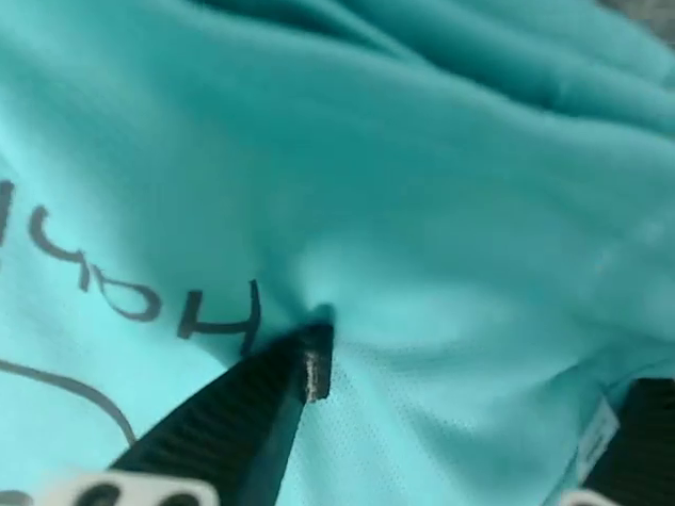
depth reading for pixel <228, 410>:
9.6 cm
depth at pixel <293, 357>:
11.5 cm
pixel <191, 414> depth value:
9.3 cm
larger camera distance pixel <326, 351> or pixel <180, 451>:
pixel <326, 351>
sensor-to-pixel <54, 492> distance:
7.1 cm
pixel <146, 446> z-depth:
8.4 cm
real distance pixel <326, 351> to pixel <191, 414>:
3.7 cm
